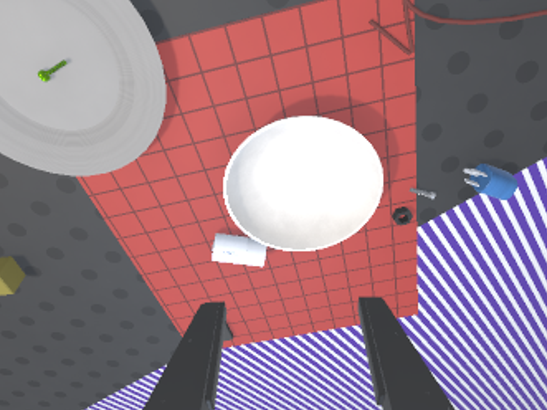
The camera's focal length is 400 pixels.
At what distance from the camera does the nut @ (404, 219) appear? Use centimeters. Digits only.
46.6

At what distance from the camera does the plate @ (23, 27) appear? Use centimeters. Digits only.
34.3

Given the bolt @ (45, 75) and the bowl @ (303, 184), return the one closer to the camera.
bolt

I want to know how far the plug @ (491, 181) is from the camera. Use centimeters. Digits only.
40.4

